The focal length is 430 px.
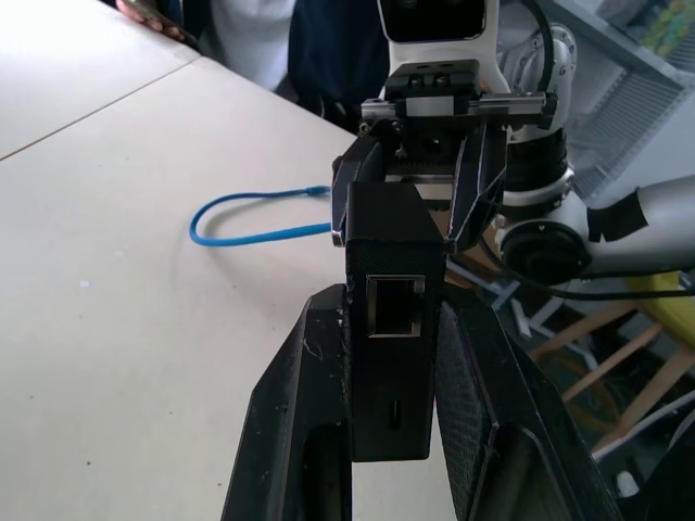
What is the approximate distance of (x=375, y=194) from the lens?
10.8 centimetres

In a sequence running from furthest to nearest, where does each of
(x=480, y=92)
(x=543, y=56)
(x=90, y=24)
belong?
(x=90, y=24)
(x=543, y=56)
(x=480, y=92)

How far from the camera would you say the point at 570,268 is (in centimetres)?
30.3

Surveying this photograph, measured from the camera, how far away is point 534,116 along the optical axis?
153mm

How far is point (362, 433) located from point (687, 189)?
308 millimetres

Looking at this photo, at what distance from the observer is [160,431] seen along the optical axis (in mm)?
216

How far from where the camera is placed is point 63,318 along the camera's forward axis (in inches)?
9.33

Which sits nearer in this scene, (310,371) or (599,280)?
(310,371)

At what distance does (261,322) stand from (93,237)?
12.8 centimetres

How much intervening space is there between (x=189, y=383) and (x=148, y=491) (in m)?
0.060

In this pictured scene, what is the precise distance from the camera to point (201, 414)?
232mm

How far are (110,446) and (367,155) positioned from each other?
0.588 ft

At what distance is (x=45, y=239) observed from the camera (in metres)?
0.270

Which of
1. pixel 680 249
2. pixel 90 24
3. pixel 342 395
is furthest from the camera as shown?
pixel 90 24

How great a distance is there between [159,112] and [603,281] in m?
0.454

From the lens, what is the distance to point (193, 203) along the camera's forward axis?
0.367 m

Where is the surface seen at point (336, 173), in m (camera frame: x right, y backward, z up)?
(-0.003, -0.157, 0.033)

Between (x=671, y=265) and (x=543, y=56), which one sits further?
(x=671, y=265)

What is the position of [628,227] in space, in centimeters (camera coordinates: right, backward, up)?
(19.6, -29.3, 2.4)

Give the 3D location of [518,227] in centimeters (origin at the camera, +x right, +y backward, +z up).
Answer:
(12.2, -30.1, 2.5)

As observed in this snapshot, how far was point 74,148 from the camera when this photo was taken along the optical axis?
35.1 centimetres

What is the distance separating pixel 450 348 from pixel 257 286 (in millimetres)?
263
